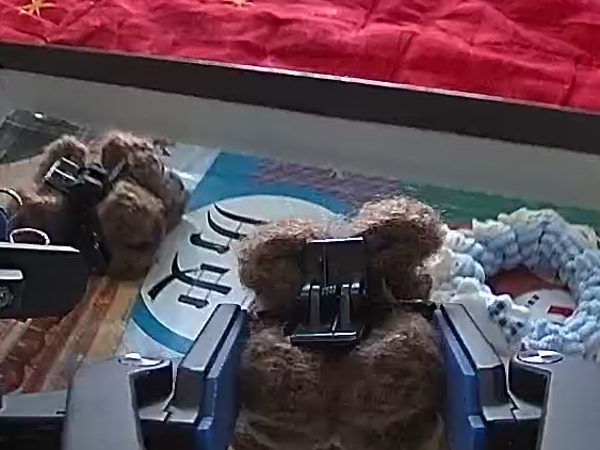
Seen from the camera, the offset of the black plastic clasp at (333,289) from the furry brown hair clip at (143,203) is 6 cm to the right, 1 cm down and 10 cm back.
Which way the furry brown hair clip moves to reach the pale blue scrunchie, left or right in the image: right.
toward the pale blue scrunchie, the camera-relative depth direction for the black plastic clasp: farther
